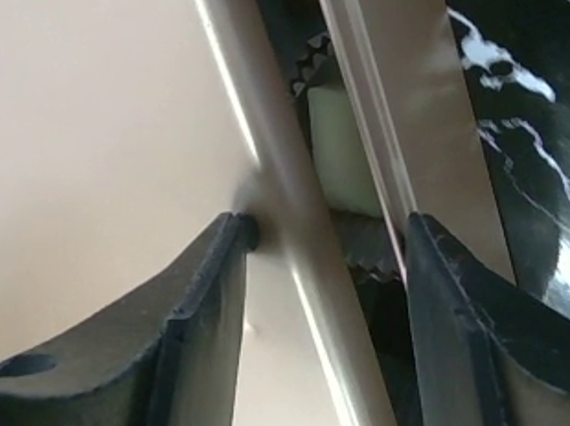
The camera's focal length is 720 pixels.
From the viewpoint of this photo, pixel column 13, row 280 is 20.7 cm away.
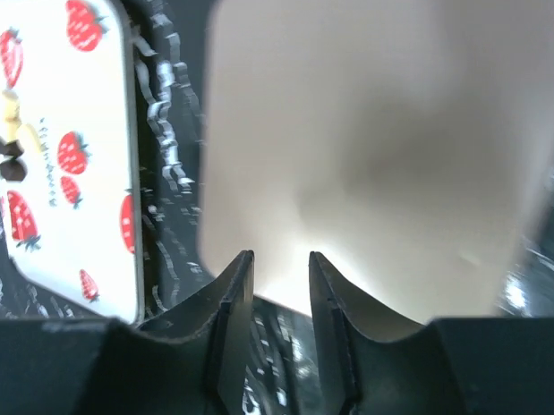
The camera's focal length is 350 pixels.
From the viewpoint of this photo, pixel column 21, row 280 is 53.3 cm away.
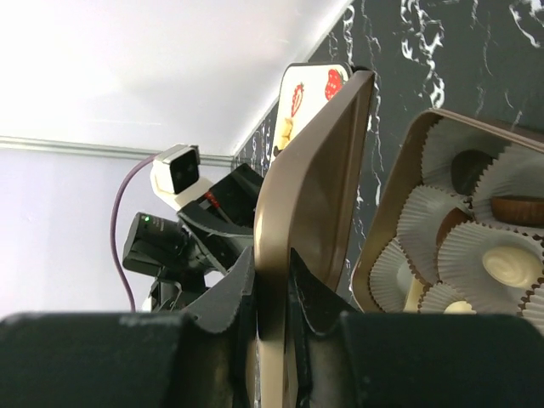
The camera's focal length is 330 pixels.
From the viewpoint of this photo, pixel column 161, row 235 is 38.9 cm away.
